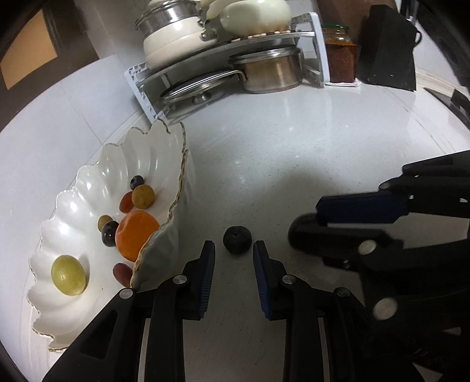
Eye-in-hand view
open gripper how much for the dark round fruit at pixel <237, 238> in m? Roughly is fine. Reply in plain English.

It measures about 0.02 m.

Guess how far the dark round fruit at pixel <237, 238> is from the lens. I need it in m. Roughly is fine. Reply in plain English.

The dark round fruit at pixel <237, 238> sits about 0.13 m away.

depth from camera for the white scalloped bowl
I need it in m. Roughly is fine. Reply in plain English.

It's about 0.20 m away.

